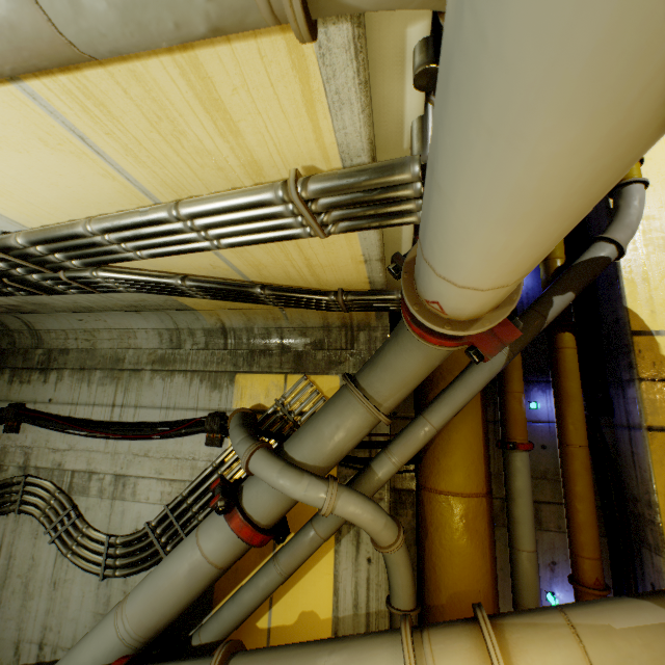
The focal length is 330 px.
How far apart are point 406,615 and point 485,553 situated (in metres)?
1.06

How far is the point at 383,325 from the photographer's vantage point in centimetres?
378

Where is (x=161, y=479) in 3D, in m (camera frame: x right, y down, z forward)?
(-2.05, 1.77, 3.99)

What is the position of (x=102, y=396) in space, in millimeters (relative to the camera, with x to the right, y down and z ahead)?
(-3042, 845, 4395)

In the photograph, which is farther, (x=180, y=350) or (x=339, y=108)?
(x=180, y=350)

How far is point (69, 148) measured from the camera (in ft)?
4.75

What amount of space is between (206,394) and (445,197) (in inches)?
152

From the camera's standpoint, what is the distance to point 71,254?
220 cm

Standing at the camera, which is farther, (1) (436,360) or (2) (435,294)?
(1) (436,360)

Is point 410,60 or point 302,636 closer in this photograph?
point 410,60

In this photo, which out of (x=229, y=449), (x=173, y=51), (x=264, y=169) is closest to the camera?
(x=173, y=51)

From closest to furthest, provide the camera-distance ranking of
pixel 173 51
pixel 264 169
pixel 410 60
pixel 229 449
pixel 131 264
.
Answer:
1. pixel 173 51
2. pixel 410 60
3. pixel 264 169
4. pixel 131 264
5. pixel 229 449

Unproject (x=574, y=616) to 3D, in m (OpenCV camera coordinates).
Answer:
(1.58, 1.85, 2.17)

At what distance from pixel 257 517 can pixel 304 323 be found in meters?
2.04

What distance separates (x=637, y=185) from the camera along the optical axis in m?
3.30

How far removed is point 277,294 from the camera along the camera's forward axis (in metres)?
2.94

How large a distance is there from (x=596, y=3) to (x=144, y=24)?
0.82 metres

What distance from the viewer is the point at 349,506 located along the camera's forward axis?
279 centimetres

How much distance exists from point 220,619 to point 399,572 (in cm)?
177

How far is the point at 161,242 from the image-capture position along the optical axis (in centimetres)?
198

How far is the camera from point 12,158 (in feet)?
5.00

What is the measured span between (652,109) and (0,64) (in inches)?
54.6

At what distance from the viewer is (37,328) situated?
4.70 meters
